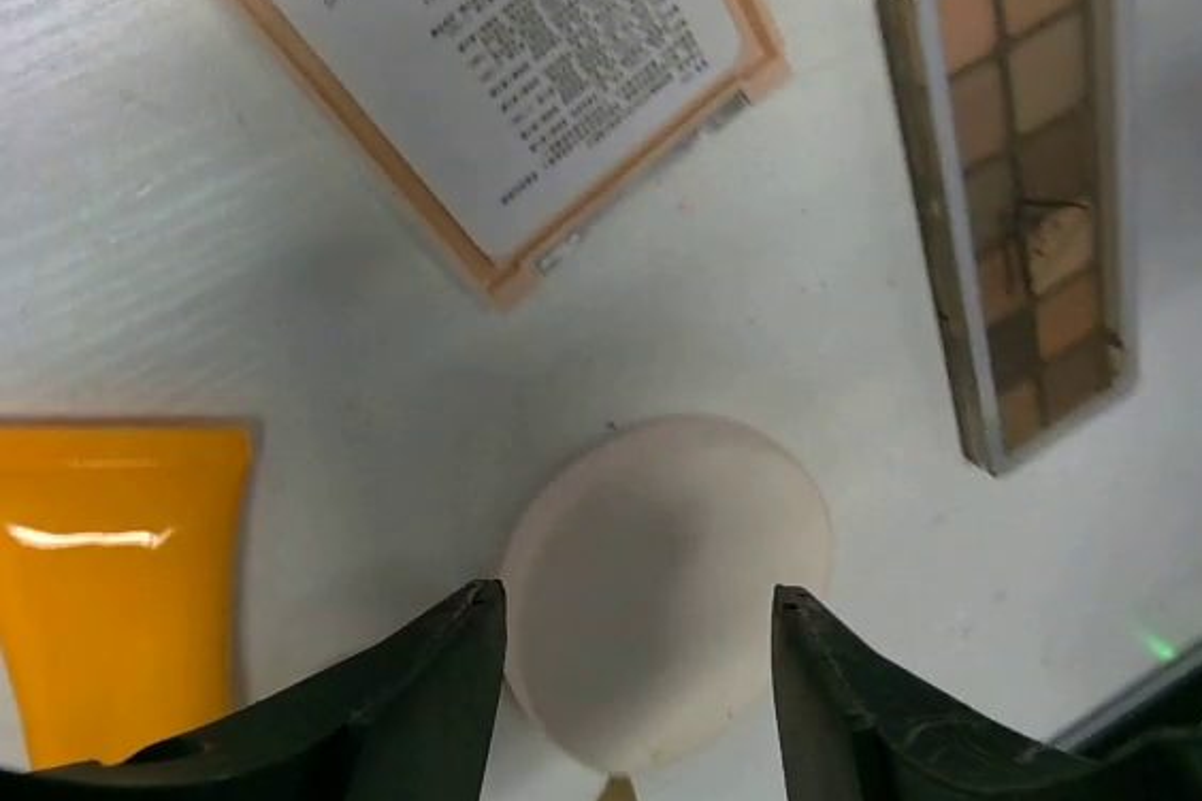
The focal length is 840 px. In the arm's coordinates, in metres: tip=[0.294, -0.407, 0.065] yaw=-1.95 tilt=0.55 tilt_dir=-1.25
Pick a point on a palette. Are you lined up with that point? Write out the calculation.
Palette: at (1011, 73)
Spot straight below the gripper: (552, 482)
Gap right in the picture ~ 0.104 m
Gap up in the picture ~ 0.079 m
Picture right, in the arm's axes = (cos(yaw), sin(yaw)) = (cos(-1.95), sin(-1.95)) = (-0.370, -0.929)
Picture up, in the arm's axes = (-sin(yaw), cos(yaw)) = (0.929, -0.370)
Move = gap right * picture right + gap up * picture up = 0.104 * (-0.370, -0.929) + 0.079 * (0.929, -0.370) = (0.035, -0.126) m
Target = tip + move = (0.294, -0.407) + (0.035, -0.126) = (0.329, -0.533) m
Distance to move = sqrt(0.035**2 + (-0.126)**2) = 0.131 m
Lined up (within 0.02 m)? 0.131 >= 0.02, so no
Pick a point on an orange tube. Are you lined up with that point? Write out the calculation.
Orange tube: at (116, 514)
Spot straight below the gripper: (552, 482)
Gap right in the picture ~ -0.080 m
Gap up in the picture ~ 0.018 m, after correcting for the viewing angle (in raw pixels, the point is below the landing spot)
Picture right, in the arm's axes = (cos(yaw), sin(yaw)) = (cos(-1.95), sin(-1.95)) = (-0.370, -0.929)
Picture up, in the arm's axes = (-sin(yaw), cos(yaw)) = (0.929, -0.370)
Move = gap right * picture right + gap up * picture up = -0.080 * (-0.370, -0.929) + 0.018 * (0.929, -0.370) = (0.046, 0.068) m
Target = tip + move = (0.294, -0.407) + (0.046, 0.068) = (0.340, -0.339) m
Distance to move = sqrt(0.046**2 + 0.068**2) = 0.082 m
Lined up (within 0.02 m)? 0.082 >= 0.02, so no
